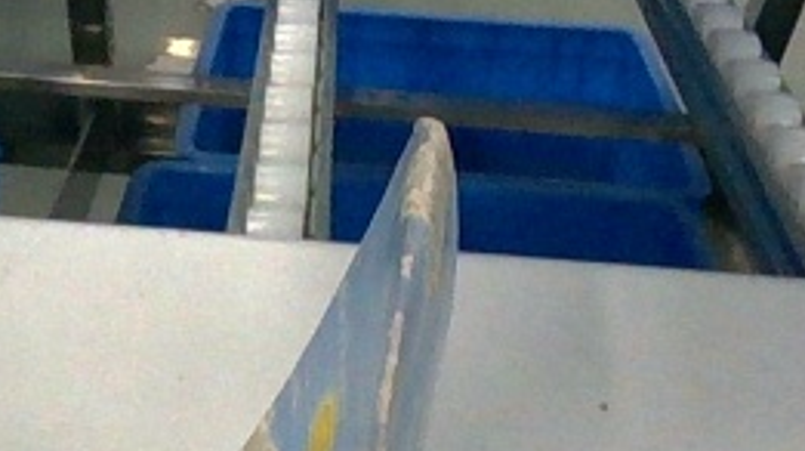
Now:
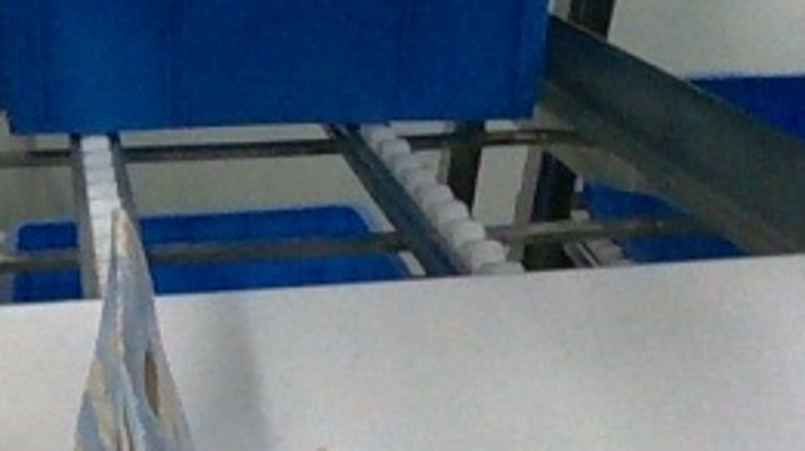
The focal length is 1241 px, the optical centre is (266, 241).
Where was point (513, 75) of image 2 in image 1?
out of view
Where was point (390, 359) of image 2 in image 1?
[657, 417]
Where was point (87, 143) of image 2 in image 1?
out of view
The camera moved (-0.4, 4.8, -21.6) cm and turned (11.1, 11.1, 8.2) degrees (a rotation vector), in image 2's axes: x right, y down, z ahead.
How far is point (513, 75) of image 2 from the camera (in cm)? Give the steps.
In image 1: out of view, so can't triangulate
Estimated depth ≈ 102.3 cm
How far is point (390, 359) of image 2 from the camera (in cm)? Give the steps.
In image 1: (657, 417)
Lens distortion: small
With the camera's turn undone = (657, 417) rotated by (-11.1, -11.1, -8.2) degrees = (454, 617)
Shift in y = 617 - 359 = 258 px
Pixels from centre = 617 - 241 = 376 px
Depth = (focal length × move down - pixels from centre × move ahead) / shift = (1241 × 4.8 - 376 × (-21.6)) / 258 = (5956.8 - (-8121.6)) / 258 = 14078.4 / 258 = 54.6 cm
